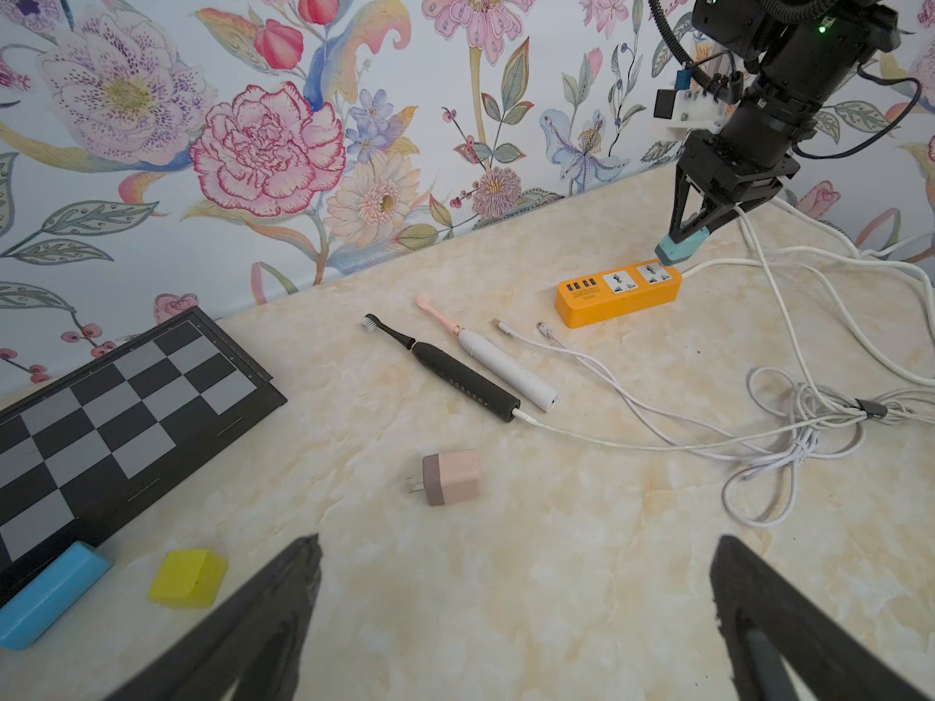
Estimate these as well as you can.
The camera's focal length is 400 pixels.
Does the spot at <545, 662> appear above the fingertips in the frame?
No.
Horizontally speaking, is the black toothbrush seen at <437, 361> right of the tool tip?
No
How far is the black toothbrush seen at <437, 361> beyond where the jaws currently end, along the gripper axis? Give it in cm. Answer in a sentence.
Depth-wise, along the approach, the black toothbrush seen at <437, 361> lies in front of the fingers by 30.4 centimeters.
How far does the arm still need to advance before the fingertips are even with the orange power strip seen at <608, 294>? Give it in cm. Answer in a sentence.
Along where the gripper points, the separation between its tips and the orange power strip seen at <608, 294> is 39.0 centimeters.
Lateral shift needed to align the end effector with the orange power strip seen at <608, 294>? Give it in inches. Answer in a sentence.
The off-center distance of the orange power strip seen at <608, 294> from the gripper centerline is 4.3 inches right.
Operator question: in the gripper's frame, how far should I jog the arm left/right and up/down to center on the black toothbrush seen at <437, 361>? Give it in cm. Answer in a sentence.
To center the black toothbrush seen at <437, 361> on the tool axis, the gripper moves 8.5 centimeters left and 12.8 centimeters down.
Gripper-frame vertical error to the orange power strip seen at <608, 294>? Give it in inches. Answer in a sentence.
The up/down offset of the orange power strip seen at <608, 294> from the tool axis, in gripper coordinates, is 3.6 inches down.
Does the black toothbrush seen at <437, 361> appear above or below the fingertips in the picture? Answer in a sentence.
In the picture, the black toothbrush seen at <437, 361> is above the fingertips.
